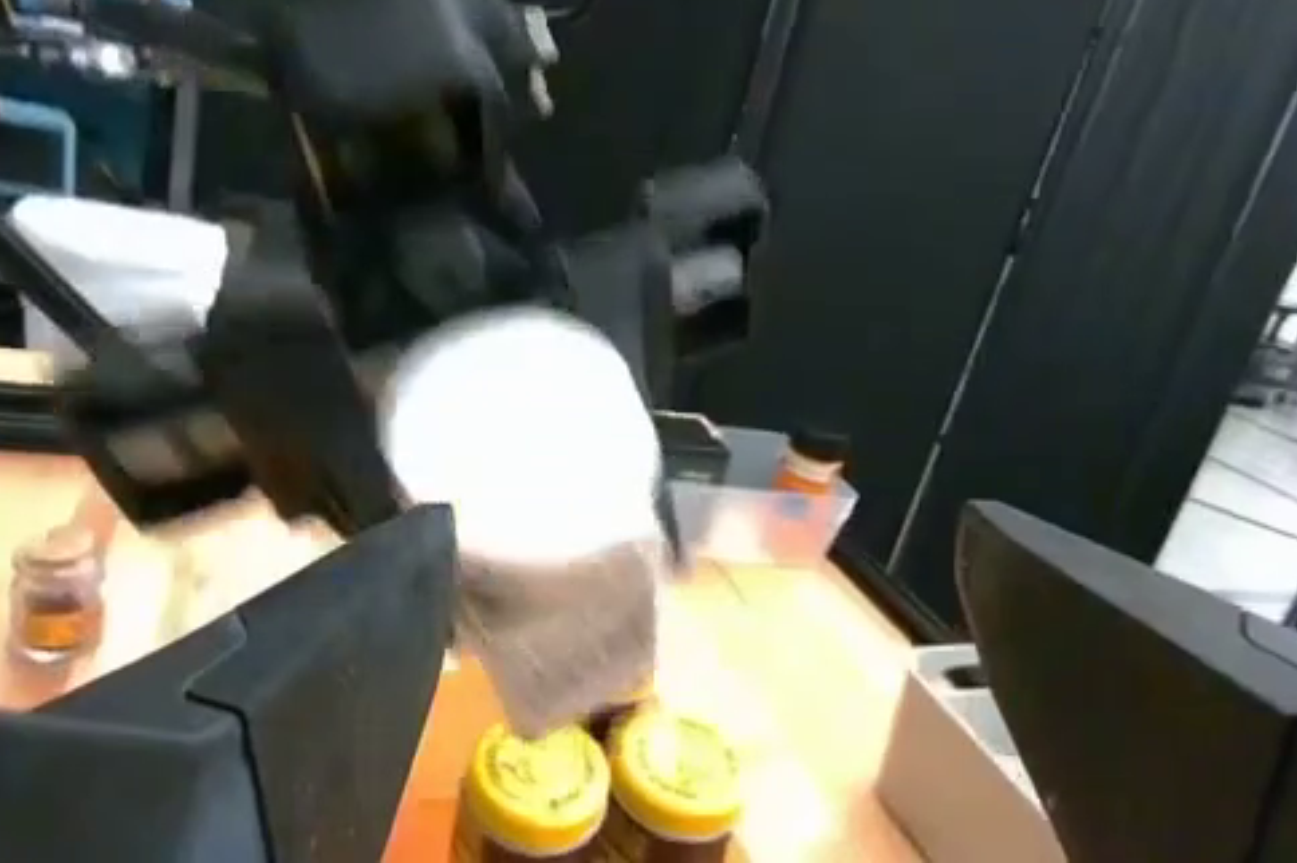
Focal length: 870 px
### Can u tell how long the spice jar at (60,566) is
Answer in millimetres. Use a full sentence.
The actual length of the spice jar at (60,566) is close to 65 mm.

